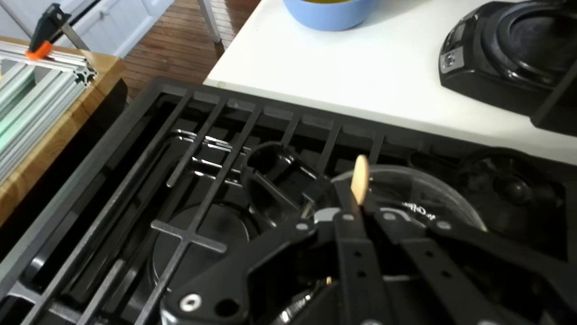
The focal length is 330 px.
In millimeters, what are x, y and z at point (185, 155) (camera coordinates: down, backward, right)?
(-10, -381, -121)

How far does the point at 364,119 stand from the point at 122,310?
13.28 inches

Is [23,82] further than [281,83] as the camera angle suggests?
Yes

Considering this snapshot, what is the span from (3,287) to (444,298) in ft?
1.341

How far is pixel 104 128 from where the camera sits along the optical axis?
1.991 ft

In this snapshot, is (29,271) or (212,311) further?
(29,271)

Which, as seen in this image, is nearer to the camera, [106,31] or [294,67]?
[294,67]

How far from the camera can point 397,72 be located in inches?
18.50

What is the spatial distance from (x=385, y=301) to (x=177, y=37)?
226.4cm

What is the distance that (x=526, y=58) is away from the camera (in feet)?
1.278

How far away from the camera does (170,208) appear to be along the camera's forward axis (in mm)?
413

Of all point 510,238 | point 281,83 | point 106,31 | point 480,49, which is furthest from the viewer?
point 106,31

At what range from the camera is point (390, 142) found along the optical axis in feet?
1.223

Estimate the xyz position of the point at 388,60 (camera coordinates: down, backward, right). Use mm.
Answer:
(-153, -484, 143)

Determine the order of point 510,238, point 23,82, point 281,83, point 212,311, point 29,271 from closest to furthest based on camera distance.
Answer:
point 212,311, point 510,238, point 29,271, point 281,83, point 23,82

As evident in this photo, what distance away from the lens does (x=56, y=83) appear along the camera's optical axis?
0.522 m

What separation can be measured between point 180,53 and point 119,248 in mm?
1818

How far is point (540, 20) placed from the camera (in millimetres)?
427

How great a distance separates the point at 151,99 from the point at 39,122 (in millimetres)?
200

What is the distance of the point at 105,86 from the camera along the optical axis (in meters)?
0.579

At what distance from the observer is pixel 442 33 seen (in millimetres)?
503

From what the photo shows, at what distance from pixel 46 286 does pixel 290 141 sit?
30.7 centimetres

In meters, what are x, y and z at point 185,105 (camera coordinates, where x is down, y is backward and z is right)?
(-0.077, -0.432, -0.138)
